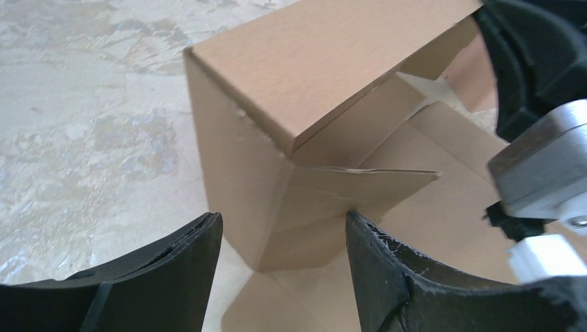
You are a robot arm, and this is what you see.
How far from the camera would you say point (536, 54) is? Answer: about 151 mm
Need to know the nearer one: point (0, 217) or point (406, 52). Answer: point (406, 52)
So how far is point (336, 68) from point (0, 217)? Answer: about 285 mm
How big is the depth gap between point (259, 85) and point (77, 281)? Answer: about 48 mm
